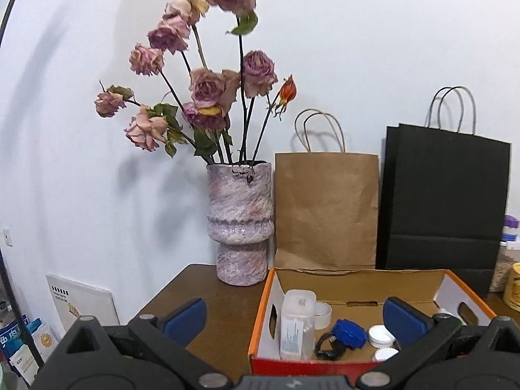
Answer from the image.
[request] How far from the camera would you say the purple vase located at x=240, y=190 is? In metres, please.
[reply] Its depth is about 0.476 metres.
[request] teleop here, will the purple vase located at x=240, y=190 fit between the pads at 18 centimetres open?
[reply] Yep
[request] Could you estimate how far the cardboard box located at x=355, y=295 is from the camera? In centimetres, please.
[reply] It's roughly 48.2 centimetres from the lens.
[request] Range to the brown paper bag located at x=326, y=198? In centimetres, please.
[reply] Around 52.6 centimetres.
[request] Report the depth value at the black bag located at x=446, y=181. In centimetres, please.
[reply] I'd estimate 44.5 centimetres.
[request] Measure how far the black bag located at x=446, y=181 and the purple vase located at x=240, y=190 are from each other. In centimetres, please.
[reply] I'd say 37.2 centimetres.
